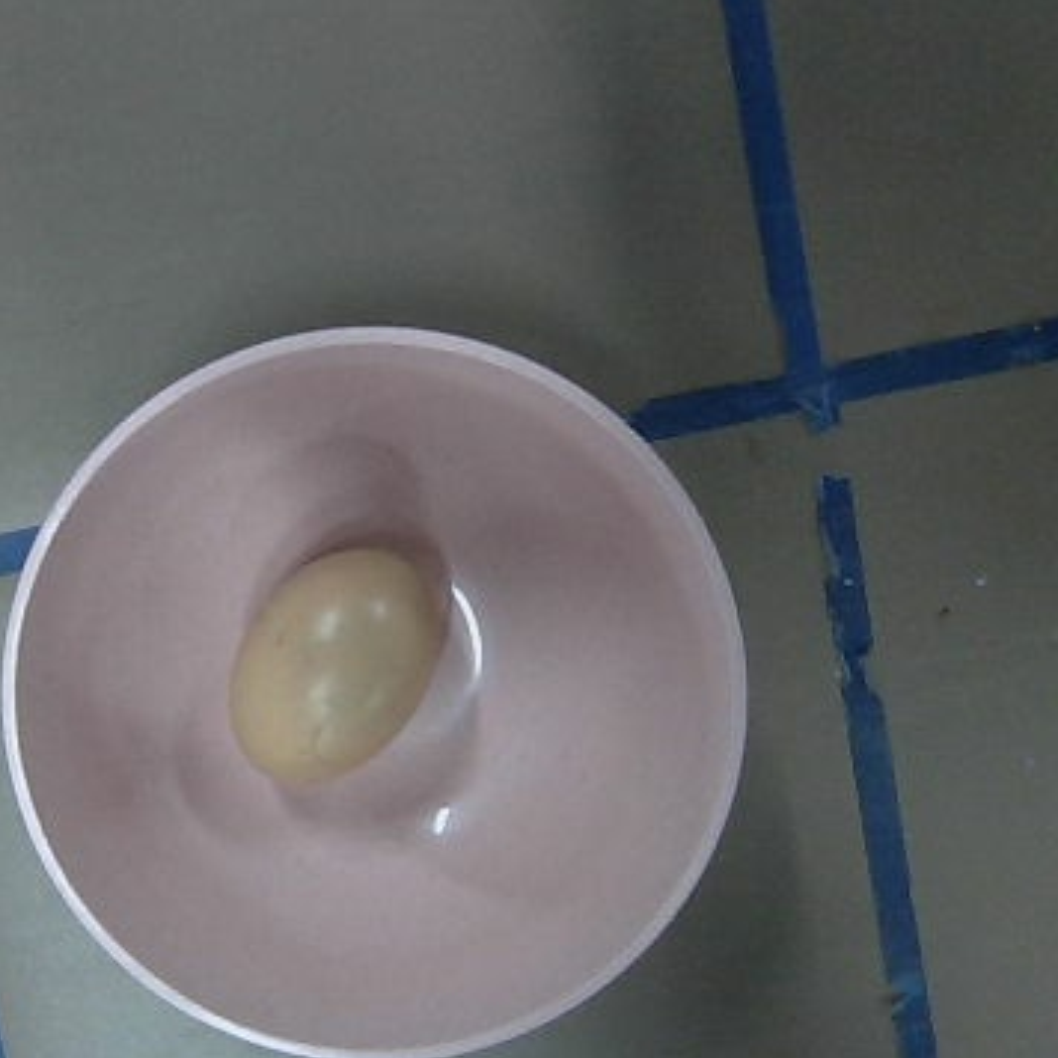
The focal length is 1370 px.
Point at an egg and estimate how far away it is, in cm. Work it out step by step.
Position in the image: (331, 673)
Endpoints: (263, 772), (405, 559)
Apparent size = √((405 − 263)² + (772 − 559)²) = 256 px
Physical size ≈ 5.8 cm
Depth = focal length × physical size / apparent size = 1370 × 5.8 / 256 = 31.0 cm
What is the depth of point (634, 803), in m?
0.301
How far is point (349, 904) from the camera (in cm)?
32.8
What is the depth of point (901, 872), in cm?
35.3
